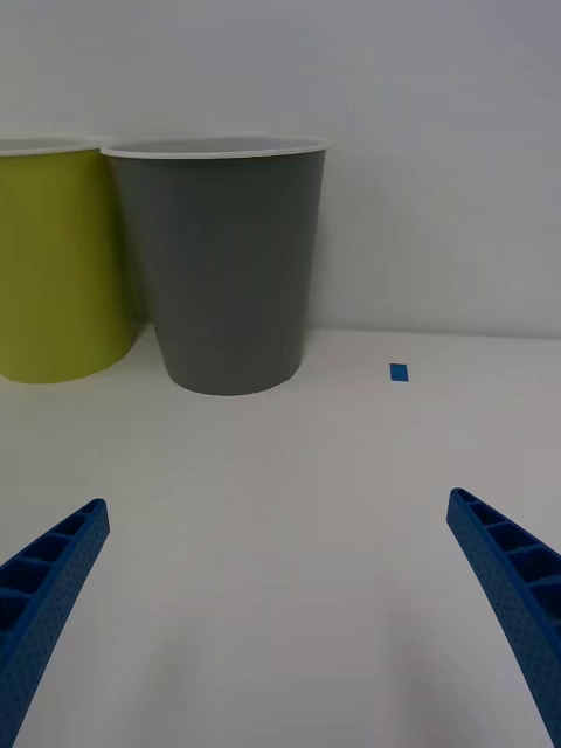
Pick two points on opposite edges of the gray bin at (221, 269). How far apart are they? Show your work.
Actual size ≈ 28.9 cm
Edge pixels: (214, 138), (214, 394)
Size in the image = 394 - 138 = 256 px
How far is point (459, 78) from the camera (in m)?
0.46
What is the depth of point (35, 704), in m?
0.23
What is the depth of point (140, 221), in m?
0.39
